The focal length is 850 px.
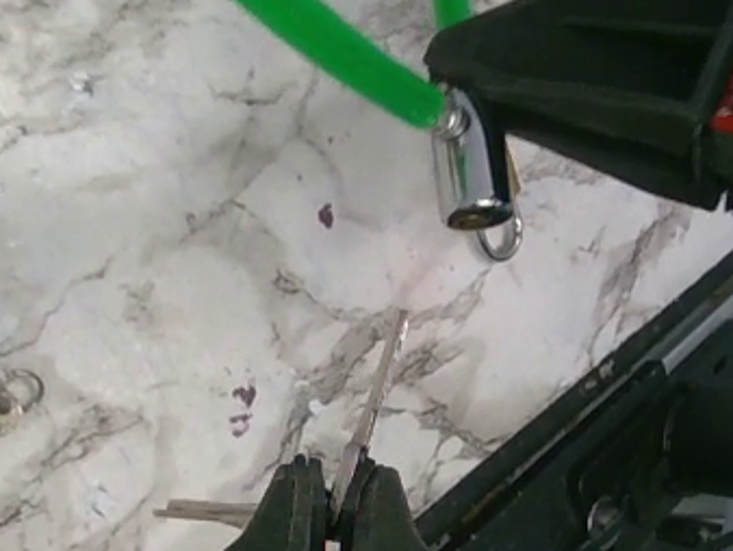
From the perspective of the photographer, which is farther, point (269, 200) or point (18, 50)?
point (269, 200)

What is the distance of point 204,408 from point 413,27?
18.8 cm

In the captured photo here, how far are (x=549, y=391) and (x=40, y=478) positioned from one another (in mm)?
260

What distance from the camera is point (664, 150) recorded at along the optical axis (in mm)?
240

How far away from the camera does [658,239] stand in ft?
1.65

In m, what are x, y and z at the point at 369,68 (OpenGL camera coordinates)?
(0.001, 0.051, -0.219)

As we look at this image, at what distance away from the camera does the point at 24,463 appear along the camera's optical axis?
0.877 ft

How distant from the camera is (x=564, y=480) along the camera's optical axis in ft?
1.45

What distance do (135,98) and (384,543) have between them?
231 millimetres

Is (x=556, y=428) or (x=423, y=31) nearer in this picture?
(x=423, y=31)

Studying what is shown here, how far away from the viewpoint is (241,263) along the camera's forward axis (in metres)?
0.32

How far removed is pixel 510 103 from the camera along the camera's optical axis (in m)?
0.25

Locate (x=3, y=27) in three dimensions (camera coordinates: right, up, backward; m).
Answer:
(-0.110, 0.075, -0.270)

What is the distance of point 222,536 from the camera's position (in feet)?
1.02

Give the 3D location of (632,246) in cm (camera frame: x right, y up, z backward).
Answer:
(15.1, 1.6, -48.5)

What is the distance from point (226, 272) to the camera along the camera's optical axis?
0.32 meters

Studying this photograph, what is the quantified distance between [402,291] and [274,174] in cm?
7.9

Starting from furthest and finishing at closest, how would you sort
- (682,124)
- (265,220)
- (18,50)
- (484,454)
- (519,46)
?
(484,454) > (265,220) > (18,50) > (519,46) > (682,124)

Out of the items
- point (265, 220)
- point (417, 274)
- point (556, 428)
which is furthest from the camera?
point (556, 428)

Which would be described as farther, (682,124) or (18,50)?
(18,50)

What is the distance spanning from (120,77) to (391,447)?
0.18 meters

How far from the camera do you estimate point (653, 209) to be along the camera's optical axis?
50.0cm

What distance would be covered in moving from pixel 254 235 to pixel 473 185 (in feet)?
0.36
